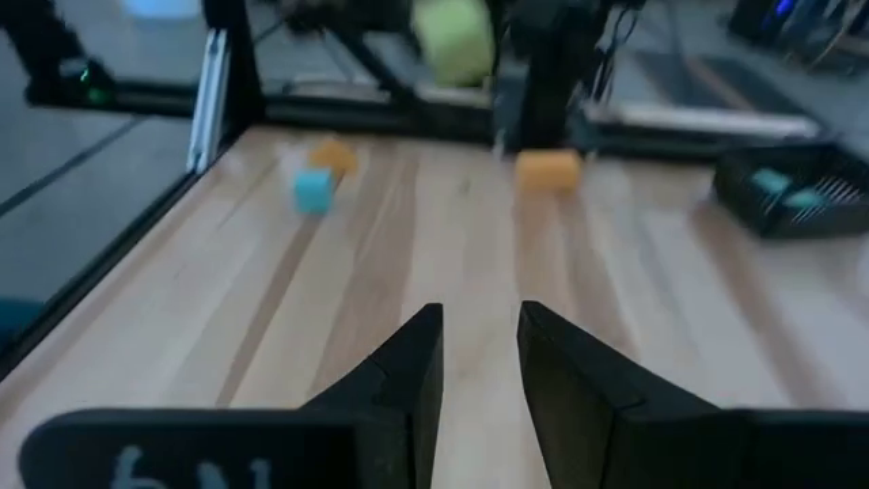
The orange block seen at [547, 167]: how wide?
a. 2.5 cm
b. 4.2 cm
b. 4.2 cm
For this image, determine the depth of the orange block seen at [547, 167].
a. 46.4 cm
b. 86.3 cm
a. 46.4 cm
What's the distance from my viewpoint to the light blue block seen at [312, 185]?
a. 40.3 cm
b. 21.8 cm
a. 40.3 cm
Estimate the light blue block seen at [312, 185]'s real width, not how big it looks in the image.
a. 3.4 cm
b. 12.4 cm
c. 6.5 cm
a. 3.4 cm
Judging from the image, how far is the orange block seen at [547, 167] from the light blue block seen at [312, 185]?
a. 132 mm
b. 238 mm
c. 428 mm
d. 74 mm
b. 238 mm
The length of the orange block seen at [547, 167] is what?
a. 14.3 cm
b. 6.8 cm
b. 6.8 cm
